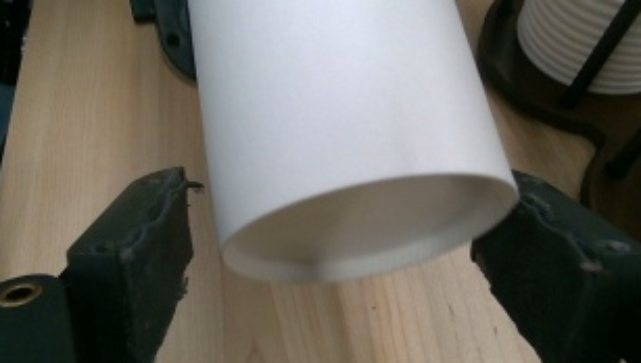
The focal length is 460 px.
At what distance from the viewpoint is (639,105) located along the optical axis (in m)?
0.21

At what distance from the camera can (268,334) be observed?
0.18 meters

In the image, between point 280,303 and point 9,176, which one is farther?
point 9,176

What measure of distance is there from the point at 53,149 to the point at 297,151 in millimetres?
218

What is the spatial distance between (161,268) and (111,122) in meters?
0.20

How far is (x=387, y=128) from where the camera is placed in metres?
0.06

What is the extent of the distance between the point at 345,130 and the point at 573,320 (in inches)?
1.75

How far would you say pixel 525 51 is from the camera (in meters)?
0.23

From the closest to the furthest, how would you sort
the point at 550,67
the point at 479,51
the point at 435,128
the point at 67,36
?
1. the point at 435,128
2. the point at 550,67
3. the point at 479,51
4. the point at 67,36

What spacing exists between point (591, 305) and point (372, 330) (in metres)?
0.12

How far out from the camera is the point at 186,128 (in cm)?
23.9

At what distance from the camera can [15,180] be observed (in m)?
0.23

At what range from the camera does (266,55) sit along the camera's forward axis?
7.9cm

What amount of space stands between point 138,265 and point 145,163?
0.18m

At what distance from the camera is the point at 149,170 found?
22.8 centimetres

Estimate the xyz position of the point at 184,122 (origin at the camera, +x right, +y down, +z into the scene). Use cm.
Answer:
(-7.4, -3.2, 24.1)

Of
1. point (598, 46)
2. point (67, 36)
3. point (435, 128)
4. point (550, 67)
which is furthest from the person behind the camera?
point (67, 36)

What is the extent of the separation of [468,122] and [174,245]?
0.05 meters

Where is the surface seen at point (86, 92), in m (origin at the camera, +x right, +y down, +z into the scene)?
(-0.137, -0.052, 0.257)

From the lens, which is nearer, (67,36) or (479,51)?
(479,51)

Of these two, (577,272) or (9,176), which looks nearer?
(577,272)

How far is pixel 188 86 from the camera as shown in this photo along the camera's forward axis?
0.831ft

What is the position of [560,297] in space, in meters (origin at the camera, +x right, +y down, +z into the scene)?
(0.037, 0.018, 0.072)
